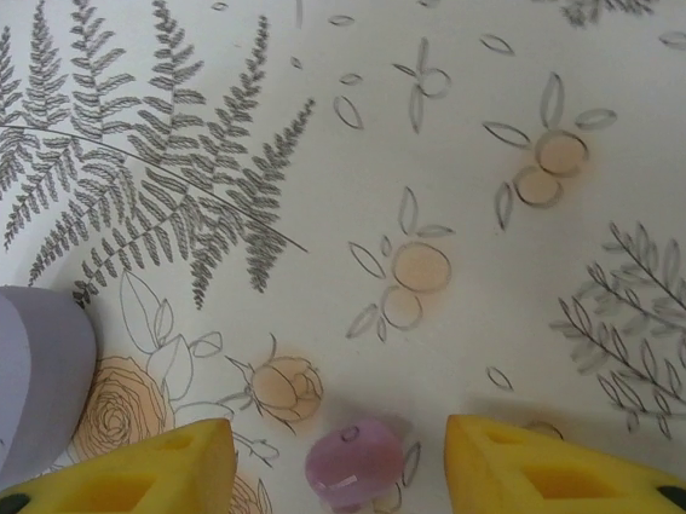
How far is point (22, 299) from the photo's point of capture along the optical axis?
12.2 centimetres

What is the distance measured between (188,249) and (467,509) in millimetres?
92

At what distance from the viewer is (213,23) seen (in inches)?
5.11

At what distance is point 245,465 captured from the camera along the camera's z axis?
0.119 metres

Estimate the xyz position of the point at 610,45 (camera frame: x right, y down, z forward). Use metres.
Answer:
(0.054, -0.042, 0.095)

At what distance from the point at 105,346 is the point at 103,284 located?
1.8 centimetres

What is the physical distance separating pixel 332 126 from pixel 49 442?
0.114 m

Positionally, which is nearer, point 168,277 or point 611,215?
point 611,215

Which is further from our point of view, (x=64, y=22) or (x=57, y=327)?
(x=64, y=22)

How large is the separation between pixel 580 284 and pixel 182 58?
0.118m

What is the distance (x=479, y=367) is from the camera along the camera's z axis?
0.101 metres

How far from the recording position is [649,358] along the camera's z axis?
0.295 feet

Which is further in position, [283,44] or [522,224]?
[283,44]

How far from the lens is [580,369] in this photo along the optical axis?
9.4 centimetres

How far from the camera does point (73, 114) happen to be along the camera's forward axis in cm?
14.8

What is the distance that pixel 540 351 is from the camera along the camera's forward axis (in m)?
0.097

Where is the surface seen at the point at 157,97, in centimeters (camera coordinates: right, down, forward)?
(-5.4, -4.6, 13.5)

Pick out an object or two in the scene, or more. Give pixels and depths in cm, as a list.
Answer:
- floral tablecloth (453, 152): 10.5 cm
- tiny pink-purple plastic earbud (355, 463): 9.5 cm
